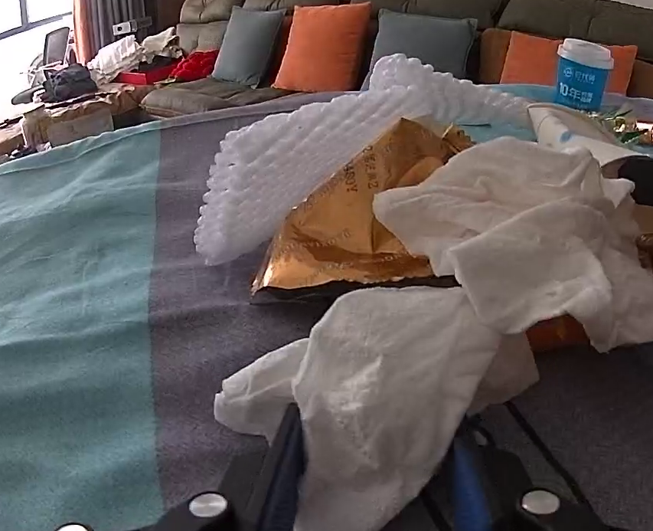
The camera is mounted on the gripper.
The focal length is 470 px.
Depth to the gold foil wrapper at (x=345, y=230), please. Don't guess: give "n/a" if it isn't shown. Answer: ~16.6 cm
Point to a crumpled white tissue. Don't guess: give "n/a" if it isn't shown. Answer: (x=376, y=404)
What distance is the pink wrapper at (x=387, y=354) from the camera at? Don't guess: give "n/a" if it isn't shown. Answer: n/a
